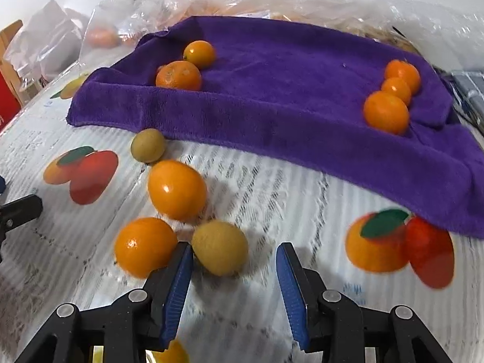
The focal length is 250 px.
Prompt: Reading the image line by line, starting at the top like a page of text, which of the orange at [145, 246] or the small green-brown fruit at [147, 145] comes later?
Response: the orange

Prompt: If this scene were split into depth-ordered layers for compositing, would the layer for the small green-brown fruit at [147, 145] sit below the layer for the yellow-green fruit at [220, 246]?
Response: yes

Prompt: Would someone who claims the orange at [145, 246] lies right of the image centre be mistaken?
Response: yes

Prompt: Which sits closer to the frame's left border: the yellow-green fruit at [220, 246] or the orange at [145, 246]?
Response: the orange

